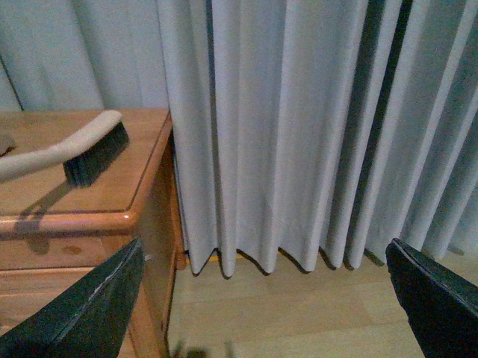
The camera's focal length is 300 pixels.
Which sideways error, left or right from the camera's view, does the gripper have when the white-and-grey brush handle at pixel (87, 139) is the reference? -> Right
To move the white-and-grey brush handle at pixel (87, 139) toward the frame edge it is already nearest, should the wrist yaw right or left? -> Right
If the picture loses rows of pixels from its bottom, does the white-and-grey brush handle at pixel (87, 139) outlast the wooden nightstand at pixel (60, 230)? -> Yes
